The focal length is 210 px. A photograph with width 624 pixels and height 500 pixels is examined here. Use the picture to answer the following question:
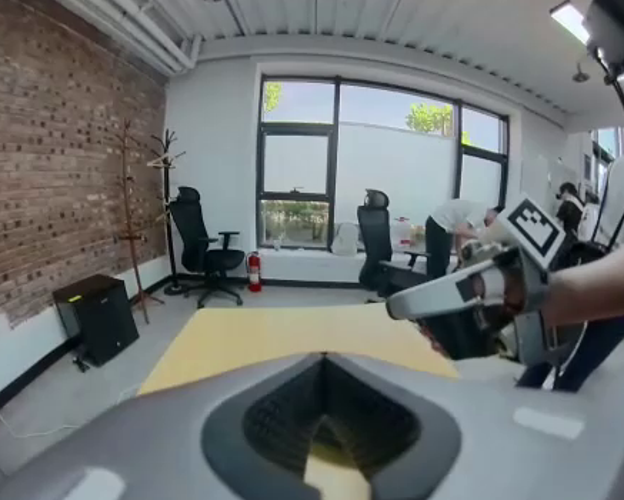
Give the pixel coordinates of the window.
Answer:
(341,166)

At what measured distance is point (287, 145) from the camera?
241.9 cm

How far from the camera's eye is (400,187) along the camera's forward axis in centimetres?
250.4

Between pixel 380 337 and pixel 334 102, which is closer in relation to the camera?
pixel 380 337

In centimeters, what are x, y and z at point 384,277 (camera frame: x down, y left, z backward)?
(21.5, -55.6, -159.0)

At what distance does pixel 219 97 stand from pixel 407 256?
9.330 ft

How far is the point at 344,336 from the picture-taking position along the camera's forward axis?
1.665ft

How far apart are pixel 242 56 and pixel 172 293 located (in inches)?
108.94

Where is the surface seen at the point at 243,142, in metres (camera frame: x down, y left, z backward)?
(-1.172, 0.752, -2.143)

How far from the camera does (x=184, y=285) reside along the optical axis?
2348 mm

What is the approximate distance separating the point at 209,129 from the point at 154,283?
186.3 cm

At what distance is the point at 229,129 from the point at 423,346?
255.2 centimetres

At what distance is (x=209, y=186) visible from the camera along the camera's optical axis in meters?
2.24

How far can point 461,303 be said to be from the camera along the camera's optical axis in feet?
0.51

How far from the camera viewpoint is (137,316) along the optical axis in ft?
5.41

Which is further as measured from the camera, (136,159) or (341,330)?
(136,159)

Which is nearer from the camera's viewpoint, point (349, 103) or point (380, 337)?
point (380, 337)

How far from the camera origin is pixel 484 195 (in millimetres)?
2488
